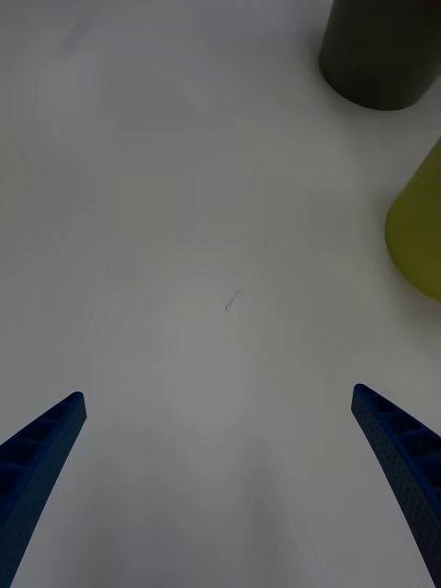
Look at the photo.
Which is at less depth: the surface at (306, 19) or the surface at (227, 163)?
Answer: The surface at (227, 163).
Which is at less depth: the surface at (147, 1) or the surface at (122, 413)?
Answer: The surface at (122, 413).
Which is at less depth: the surface at (367, 36) or the surface at (198, 276)?
Answer: The surface at (198, 276).
